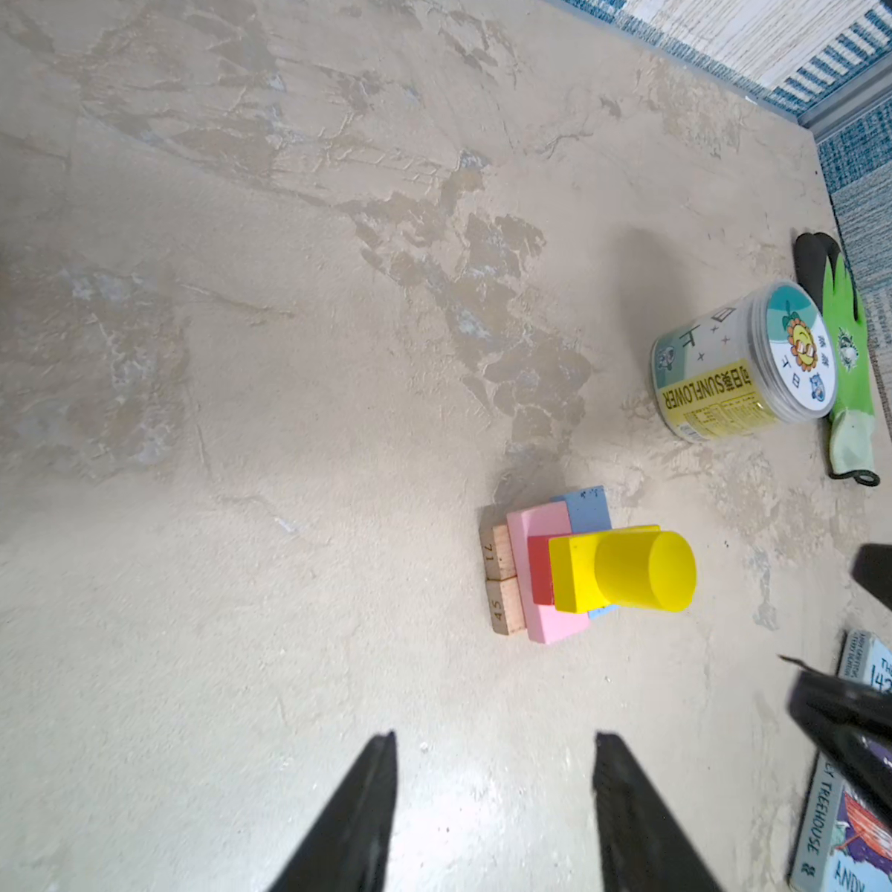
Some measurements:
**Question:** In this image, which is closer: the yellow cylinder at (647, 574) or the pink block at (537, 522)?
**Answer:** the yellow cylinder

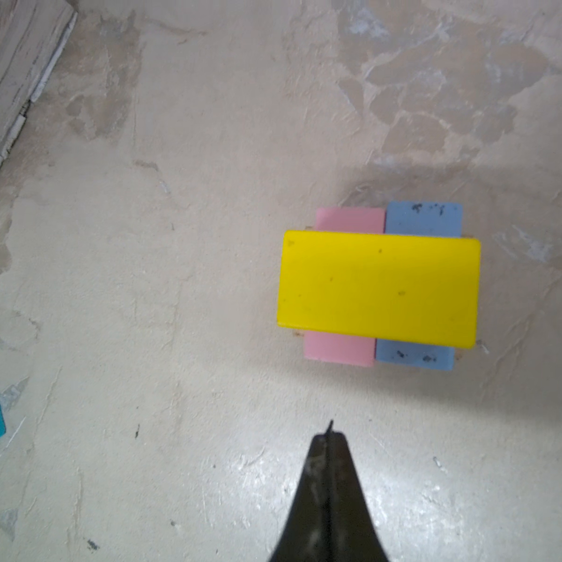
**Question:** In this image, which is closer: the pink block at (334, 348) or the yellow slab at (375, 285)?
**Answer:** the yellow slab

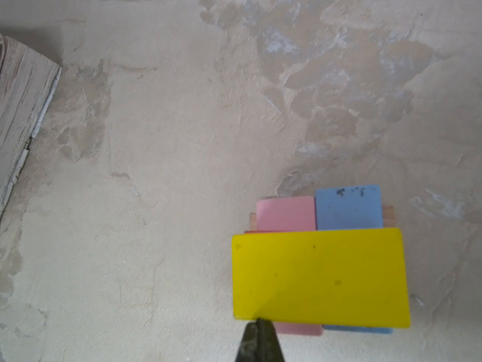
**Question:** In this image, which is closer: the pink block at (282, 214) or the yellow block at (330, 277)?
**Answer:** the yellow block

